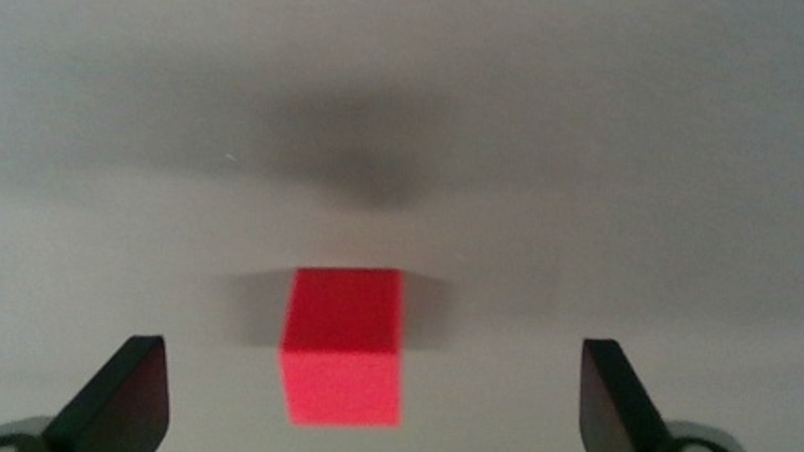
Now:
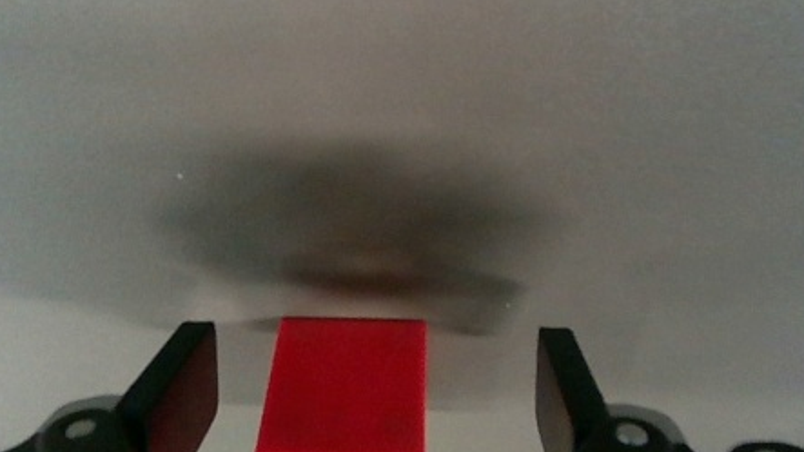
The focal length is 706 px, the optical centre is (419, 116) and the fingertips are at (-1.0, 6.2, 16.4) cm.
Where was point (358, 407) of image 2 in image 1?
[352, 320]
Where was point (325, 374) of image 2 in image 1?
[329, 299]
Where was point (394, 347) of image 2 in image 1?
[378, 287]
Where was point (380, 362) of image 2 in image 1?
[367, 296]
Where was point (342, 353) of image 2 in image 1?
[340, 285]
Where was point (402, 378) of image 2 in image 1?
[383, 307]
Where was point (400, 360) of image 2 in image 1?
[382, 295]
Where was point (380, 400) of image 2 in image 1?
[367, 316]
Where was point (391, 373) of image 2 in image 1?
[375, 299]
